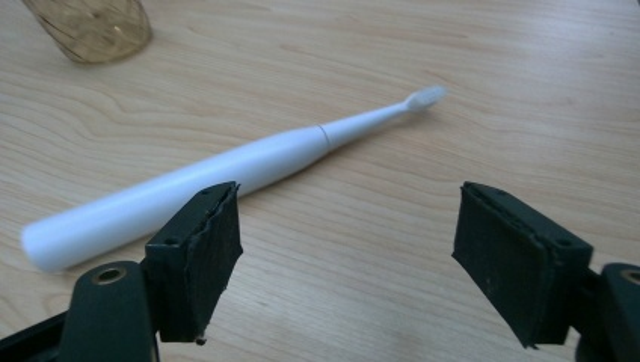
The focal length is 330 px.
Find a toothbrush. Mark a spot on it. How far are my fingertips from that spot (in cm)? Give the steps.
Where the fingertips would meet: at (345, 200), depth ≈ 11.2 cm
Toothbrush: at (187, 181), depth ≈ 16.5 cm
Ahead = object depth - fingertip depth = 16.5 - 11.2 = 5.3 cm
Right of the fingertips ≈ -7.5 cm
Down from the fingertips ≈ -0.6 cm
Distance = √(ahead² + right² + down²) = √(5.3² + (-7.5)² + (-0.6)²) = 9.2 cm
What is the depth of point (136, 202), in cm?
15.8
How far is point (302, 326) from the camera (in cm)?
13.9
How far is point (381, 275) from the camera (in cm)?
15.1
